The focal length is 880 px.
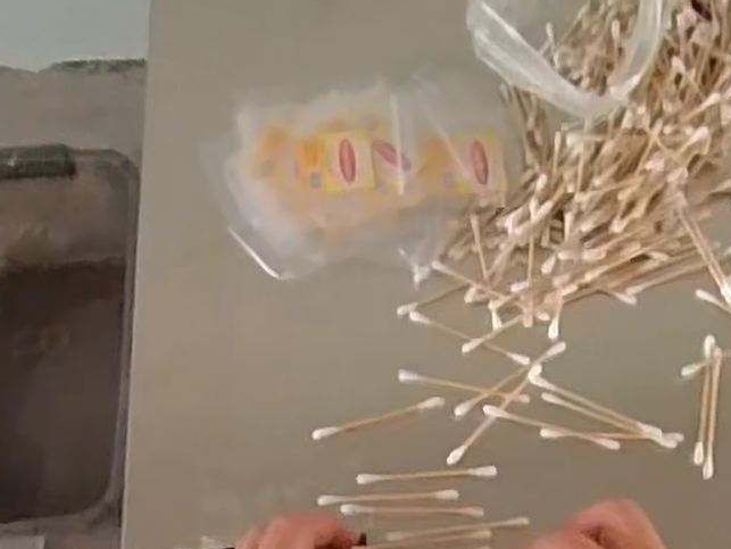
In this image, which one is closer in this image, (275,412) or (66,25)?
(275,412)

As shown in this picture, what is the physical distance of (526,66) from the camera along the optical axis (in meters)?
0.498

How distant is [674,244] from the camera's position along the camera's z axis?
499 mm

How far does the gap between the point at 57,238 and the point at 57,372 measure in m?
0.159

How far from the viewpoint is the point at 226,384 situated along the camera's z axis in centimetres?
47.9

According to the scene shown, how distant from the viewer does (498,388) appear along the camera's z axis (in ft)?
1.554

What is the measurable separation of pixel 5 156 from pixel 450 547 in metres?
0.635

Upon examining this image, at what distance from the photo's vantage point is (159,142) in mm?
547

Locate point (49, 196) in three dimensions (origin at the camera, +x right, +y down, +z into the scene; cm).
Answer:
(-36.0, -8.9, 100.9)

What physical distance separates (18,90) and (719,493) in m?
0.928

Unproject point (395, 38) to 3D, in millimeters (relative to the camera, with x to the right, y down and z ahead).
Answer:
(20, -156, 583)

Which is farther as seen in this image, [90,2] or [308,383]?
[90,2]

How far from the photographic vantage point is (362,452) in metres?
0.469

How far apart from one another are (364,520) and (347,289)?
12.6cm

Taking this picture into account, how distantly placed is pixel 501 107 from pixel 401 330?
152 millimetres

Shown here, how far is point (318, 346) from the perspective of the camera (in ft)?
1.614

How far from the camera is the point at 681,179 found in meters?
0.496

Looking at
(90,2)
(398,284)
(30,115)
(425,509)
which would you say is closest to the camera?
(425,509)

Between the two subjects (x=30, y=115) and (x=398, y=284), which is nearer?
(x=398, y=284)

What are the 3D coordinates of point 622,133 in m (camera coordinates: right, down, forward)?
(0.145, -0.079, 0.496)

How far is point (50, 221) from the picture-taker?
1019 millimetres

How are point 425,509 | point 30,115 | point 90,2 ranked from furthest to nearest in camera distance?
1. point 90,2
2. point 30,115
3. point 425,509

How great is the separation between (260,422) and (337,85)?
22.0cm
